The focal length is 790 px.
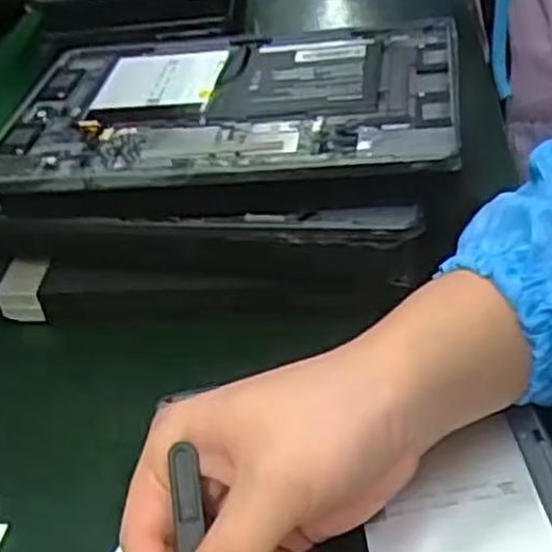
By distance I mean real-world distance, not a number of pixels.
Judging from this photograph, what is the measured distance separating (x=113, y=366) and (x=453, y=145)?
0.761 feet

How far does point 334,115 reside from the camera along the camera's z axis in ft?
1.437

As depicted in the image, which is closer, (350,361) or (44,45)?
(350,361)

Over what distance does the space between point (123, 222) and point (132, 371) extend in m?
0.090

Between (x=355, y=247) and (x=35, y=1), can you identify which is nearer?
(x=355, y=247)

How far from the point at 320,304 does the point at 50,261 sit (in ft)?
0.522

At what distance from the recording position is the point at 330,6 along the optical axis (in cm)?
79.5

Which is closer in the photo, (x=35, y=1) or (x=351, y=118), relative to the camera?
(x=351, y=118)

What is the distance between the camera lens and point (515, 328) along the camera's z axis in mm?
296

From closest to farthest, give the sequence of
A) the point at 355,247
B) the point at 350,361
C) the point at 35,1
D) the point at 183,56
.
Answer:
the point at 350,361 < the point at 355,247 < the point at 183,56 < the point at 35,1

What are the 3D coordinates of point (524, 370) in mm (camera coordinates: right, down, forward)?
(99, 38, 306)

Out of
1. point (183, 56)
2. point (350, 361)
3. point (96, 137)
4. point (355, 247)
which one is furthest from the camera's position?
point (183, 56)

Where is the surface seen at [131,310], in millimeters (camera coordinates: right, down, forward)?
(-82, 20, 458)

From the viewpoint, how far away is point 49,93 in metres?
0.519

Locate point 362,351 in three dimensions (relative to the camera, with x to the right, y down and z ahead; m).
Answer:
(0.032, 0.028, 0.285)

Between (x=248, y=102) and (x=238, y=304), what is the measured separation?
118mm

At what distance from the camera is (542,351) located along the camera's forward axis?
0.296 m

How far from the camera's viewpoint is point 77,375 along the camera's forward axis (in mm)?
472

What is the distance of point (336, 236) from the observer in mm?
400

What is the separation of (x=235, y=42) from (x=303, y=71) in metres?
0.070

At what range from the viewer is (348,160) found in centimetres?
39.1

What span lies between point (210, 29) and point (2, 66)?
0.204 m

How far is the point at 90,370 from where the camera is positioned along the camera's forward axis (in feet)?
1.540
